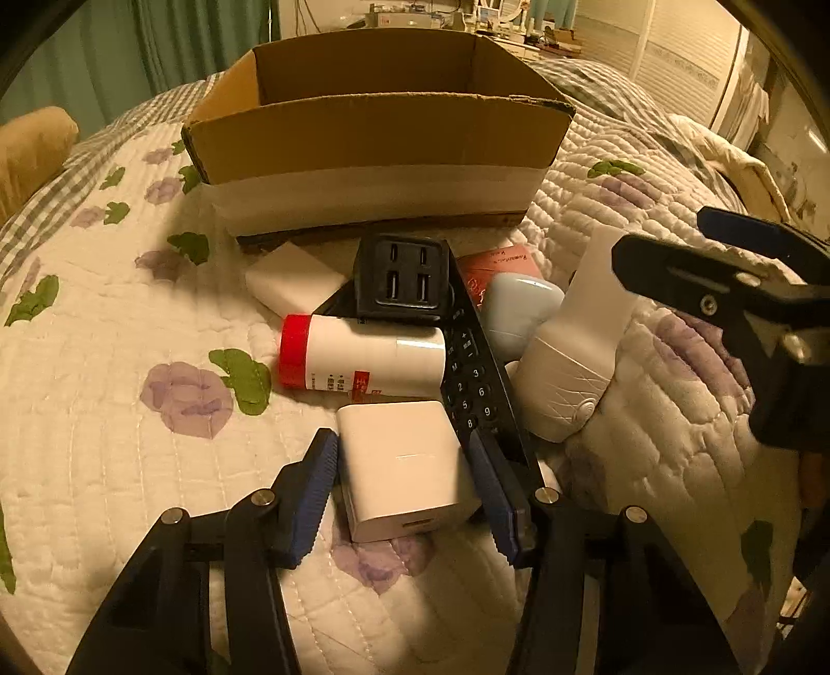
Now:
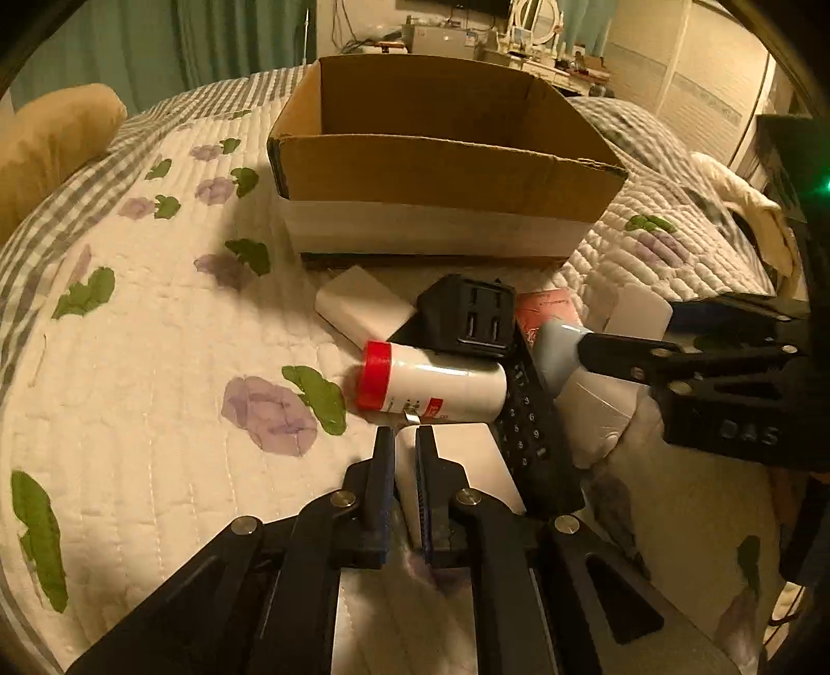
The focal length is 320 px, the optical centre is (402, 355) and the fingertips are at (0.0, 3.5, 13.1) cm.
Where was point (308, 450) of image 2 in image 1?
[220, 431]
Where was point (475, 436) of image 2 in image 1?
[424, 416]
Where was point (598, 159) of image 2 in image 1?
[535, 95]
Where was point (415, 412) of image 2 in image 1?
[342, 388]
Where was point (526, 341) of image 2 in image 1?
[473, 302]
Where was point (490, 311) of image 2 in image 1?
[415, 268]
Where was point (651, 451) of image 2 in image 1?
[632, 418]
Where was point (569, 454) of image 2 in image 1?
[535, 427]
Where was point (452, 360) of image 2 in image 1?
[379, 327]
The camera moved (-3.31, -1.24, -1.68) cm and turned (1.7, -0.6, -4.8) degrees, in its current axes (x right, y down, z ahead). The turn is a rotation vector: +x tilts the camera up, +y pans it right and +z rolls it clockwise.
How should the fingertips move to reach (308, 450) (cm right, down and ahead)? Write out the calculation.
Same point in image 1: (220, 431)
Lens distortion: too large to triangulate
Depth ≈ 12.4 cm
Right of the camera ≈ -3.9 cm
Down from the camera ≈ 3.9 cm
Offset = (right, down, depth) - fingertips = (-3.9, 3.9, 12.4) - (0.0, 3.5, 13.1) = (-3.9, 0.4, -0.7) cm
Between the fingers? maybe
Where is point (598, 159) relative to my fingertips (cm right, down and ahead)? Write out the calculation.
Same point in image 1: (535, 95)
Lens distortion: too large to triangulate
Depth ≈ 16.9 cm
Right of the camera ≈ 14.4 cm
Down from the camera ≈ -14.5 cm
Offset = (right, down, depth) - fingertips = (14.4, -14.5, 16.9) - (0.0, 3.5, 13.1) = (14.4, -18.0, 3.8) cm
Between the fingers? no
